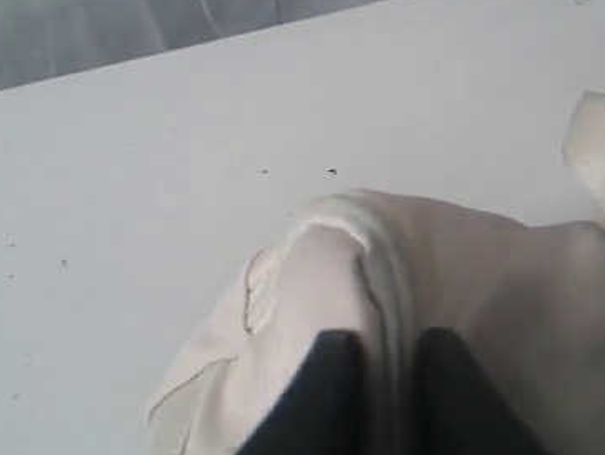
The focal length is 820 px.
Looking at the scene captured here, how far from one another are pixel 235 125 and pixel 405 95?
9.1 cm

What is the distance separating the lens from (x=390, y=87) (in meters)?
0.433

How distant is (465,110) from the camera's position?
41.6cm

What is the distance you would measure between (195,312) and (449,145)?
146 millimetres

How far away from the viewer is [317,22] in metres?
0.472

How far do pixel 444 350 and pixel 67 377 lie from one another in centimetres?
28.1

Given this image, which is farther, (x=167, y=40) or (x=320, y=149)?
(x=167, y=40)

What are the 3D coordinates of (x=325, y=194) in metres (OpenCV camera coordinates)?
(0.011, -0.016, 0.396)

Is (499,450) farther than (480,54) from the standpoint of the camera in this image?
No

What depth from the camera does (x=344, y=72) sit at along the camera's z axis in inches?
17.49

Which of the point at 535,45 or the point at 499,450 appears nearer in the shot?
the point at 499,450

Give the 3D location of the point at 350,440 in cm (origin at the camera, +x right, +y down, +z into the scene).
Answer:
(0.6, 2.6, 10.1)

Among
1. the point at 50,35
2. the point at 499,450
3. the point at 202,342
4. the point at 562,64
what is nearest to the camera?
the point at 499,450

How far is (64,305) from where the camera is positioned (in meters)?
0.379

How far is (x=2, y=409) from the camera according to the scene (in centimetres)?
35.4

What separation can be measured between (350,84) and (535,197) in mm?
121

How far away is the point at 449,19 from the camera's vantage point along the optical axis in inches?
18.07

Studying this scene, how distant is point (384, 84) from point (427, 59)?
30mm

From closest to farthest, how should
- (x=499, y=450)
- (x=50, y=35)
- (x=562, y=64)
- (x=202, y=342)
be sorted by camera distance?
1. (x=499, y=450)
2. (x=202, y=342)
3. (x=562, y=64)
4. (x=50, y=35)

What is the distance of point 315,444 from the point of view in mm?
86

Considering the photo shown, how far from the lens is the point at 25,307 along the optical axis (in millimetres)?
381

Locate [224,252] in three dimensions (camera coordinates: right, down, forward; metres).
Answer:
(-0.036, 0.011, 0.384)

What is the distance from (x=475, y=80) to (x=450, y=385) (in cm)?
35.2
